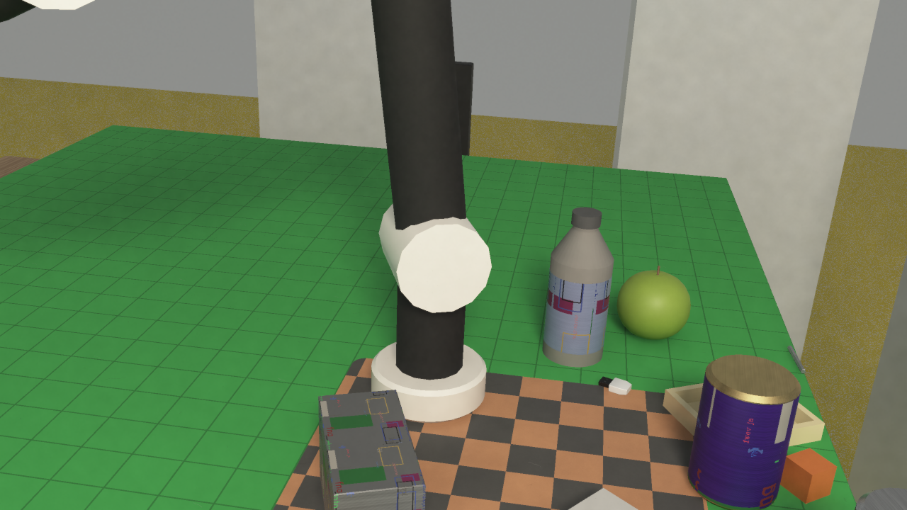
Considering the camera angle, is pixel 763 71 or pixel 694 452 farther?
pixel 763 71

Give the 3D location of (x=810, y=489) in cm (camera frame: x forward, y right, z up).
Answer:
(73.5, 29.6, -19.5)

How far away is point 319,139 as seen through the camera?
3240mm

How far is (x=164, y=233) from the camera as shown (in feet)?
4.036

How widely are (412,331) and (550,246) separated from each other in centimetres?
47.1

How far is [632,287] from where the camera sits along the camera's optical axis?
97.5 cm

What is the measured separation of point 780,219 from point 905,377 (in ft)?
2.714

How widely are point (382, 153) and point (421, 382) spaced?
34.19 inches

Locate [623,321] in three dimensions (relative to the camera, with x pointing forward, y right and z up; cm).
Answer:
(98.6, 18.9, -7.4)

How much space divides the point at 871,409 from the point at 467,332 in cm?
106.4

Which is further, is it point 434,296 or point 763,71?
point 763,71

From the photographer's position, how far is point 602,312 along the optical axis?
920mm

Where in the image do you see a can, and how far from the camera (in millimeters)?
(742, 431), 694 millimeters

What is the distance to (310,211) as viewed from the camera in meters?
1.335

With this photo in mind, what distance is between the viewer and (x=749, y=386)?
0.696m

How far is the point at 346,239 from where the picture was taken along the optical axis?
123.6 centimetres

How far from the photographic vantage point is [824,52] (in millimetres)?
2132

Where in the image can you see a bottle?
[578,293]

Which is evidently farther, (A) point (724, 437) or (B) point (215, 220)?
(B) point (215, 220)
